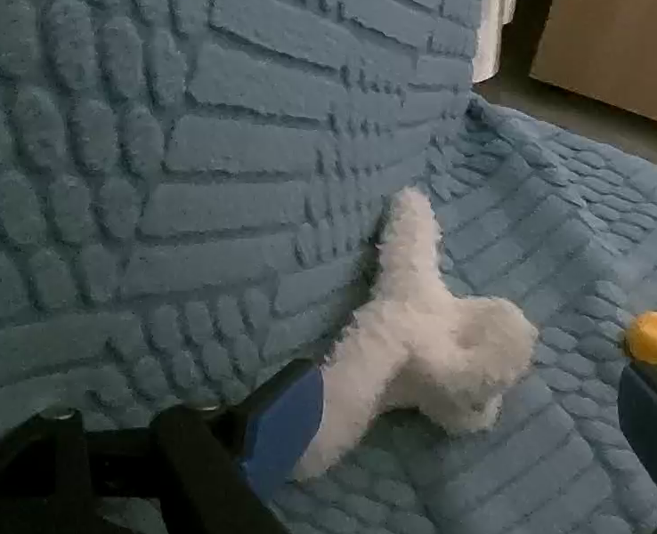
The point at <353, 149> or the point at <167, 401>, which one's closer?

the point at <167, 401>

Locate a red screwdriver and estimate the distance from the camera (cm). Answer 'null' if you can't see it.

null

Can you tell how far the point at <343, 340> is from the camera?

~19.0 centimeters

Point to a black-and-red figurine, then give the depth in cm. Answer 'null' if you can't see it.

null

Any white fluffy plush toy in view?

yes

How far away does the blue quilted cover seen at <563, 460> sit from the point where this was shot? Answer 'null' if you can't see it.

~20.6 centimeters

